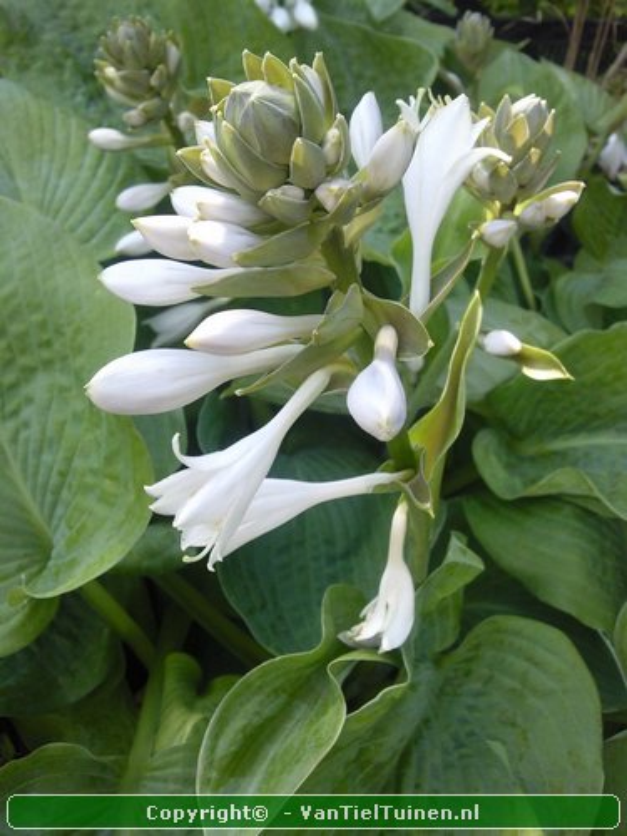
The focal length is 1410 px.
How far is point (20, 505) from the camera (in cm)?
41.4
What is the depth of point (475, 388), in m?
0.469
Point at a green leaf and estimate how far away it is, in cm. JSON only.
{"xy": [479, 723], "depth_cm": 39.2}
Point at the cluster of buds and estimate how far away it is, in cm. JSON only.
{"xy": [278, 173], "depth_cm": 30.2}
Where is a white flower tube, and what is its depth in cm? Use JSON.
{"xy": [438, 183], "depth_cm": 34.5}
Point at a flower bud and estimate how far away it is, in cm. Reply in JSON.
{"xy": [248, 331], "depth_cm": 31.0}
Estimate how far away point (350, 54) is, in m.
0.560
